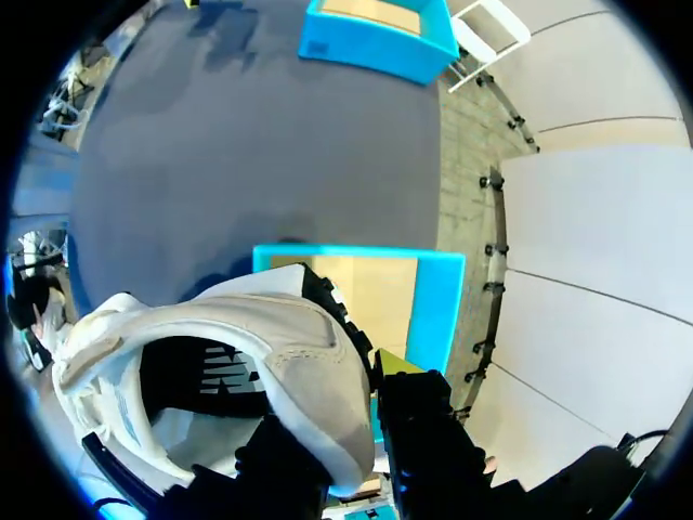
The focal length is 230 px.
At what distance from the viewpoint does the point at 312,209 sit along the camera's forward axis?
389 millimetres

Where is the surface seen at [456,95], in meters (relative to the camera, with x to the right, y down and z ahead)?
(0.710, -1.277, 1.245)

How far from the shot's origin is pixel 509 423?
1.259m

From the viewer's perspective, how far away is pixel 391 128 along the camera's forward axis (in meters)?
0.404

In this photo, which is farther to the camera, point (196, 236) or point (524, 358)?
point (524, 358)

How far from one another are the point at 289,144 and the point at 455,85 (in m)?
1.598

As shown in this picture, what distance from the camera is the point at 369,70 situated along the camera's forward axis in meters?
0.365

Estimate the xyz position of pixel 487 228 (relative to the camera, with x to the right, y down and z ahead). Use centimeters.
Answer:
(94.0, -28.7, 150.0)

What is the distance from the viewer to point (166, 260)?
316 millimetres

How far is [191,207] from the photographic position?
0.319m

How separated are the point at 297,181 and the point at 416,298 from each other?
325 millimetres

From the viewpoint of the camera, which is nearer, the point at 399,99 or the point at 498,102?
the point at 399,99

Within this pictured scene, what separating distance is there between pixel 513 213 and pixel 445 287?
140.5 cm

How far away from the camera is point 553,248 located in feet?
3.426

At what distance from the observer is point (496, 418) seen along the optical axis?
4.625 feet

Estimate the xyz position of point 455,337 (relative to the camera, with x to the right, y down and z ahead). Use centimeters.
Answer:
(71.1, 53.8, 157.1)

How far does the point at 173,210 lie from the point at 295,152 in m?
0.256

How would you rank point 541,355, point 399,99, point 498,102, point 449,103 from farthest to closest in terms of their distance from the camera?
1. point 498,102
2. point 449,103
3. point 541,355
4. point 399,99

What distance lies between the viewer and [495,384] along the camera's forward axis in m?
1.528

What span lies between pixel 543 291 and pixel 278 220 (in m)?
1.579

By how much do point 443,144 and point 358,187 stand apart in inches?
48.12

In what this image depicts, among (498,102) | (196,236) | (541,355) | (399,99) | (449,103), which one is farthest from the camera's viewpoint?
(498,102)

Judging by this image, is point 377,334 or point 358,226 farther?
point 377,334
